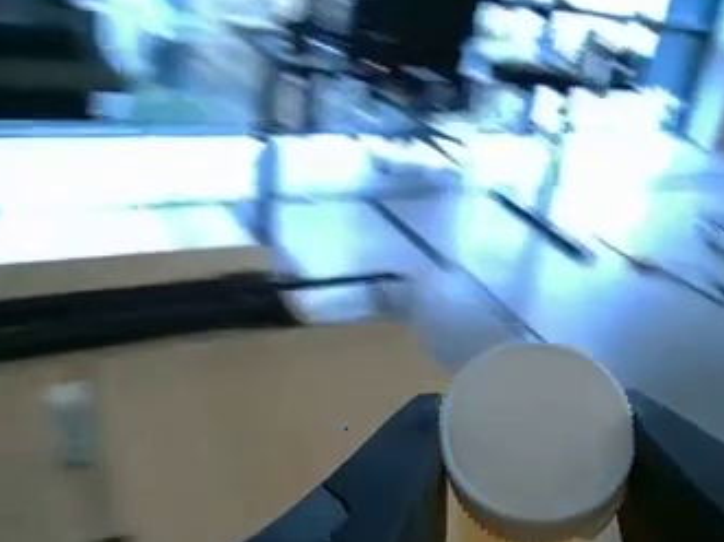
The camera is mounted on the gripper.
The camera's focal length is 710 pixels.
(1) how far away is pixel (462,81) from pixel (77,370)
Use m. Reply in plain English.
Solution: Pixel (462,81) lies at a distance from pixel (77,370) of about 2.19 meters.
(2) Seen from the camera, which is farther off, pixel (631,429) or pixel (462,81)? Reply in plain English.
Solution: Of pixel (631,429) and pixel (462,81), the more remote from the camera is pixel (462,81).
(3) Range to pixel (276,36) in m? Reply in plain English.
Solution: The distance from the camera to pixel (276,36) is 2.55 meters.
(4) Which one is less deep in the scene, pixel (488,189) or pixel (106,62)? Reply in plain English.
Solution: Comparing how far pixel (488,189) and pixel (106,62) are from the camera, the nearer is pixel (106,62).
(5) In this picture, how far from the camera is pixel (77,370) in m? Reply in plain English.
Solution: In camera coordinates, pixel (77,370) has a depth of 0.64 meters.
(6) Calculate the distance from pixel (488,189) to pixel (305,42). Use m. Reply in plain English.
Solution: Measured in 3D, the distance from pixel (488,189) to pixel (305,42) is 1.49 meters.
